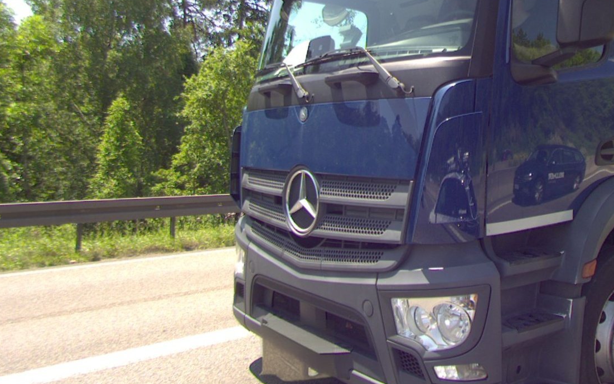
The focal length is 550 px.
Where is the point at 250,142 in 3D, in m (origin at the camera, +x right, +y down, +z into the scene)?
(-0.39, -0.35, 4.05)

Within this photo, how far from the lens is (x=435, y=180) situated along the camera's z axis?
242cm

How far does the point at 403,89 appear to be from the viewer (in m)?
2.62

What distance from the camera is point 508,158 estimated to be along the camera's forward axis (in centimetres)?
241

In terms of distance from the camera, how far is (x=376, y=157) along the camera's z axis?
108 inches

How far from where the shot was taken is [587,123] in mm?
2686

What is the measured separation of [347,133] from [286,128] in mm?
624

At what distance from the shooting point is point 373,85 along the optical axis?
2.80 meters

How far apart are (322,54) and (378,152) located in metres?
0.91

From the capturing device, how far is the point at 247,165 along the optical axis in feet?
13.0

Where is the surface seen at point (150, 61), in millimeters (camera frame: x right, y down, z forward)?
(-7245, -5937, 27031)

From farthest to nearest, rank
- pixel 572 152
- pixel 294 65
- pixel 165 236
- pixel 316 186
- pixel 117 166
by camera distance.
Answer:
1. pixel 117 166
2. pixel 165 236
3. pixel 294 65
4. pixel 316 186
5. pixel 572 152

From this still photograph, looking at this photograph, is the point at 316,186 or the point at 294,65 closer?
the point at 316,186

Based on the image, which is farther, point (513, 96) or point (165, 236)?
point (165, 236)

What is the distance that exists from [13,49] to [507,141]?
63.2 feet

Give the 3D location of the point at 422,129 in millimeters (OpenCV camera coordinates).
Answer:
(534, -276, 2505)

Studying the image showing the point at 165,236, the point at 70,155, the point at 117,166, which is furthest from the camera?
the point at 70,155

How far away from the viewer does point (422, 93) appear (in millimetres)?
2525

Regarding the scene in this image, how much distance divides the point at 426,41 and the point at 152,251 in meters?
7.12

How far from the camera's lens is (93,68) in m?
25.7

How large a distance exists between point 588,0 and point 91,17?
28644 mm

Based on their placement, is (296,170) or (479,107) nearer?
(479,107)

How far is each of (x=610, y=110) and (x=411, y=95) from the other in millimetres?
1155
